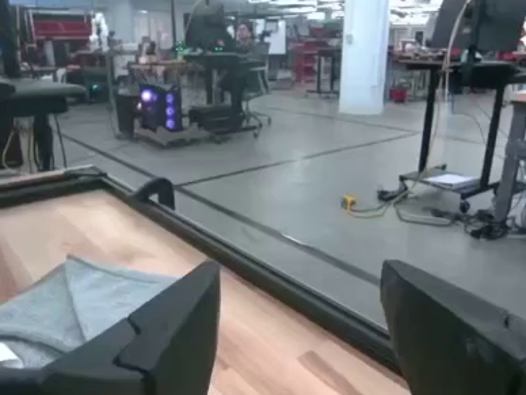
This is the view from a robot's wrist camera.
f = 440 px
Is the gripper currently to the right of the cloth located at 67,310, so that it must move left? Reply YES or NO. YES
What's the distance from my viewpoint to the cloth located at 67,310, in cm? Its depth is about 41.0 centimetres.
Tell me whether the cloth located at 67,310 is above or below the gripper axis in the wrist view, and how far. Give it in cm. Moving 18.4 centimetres down aligns it.
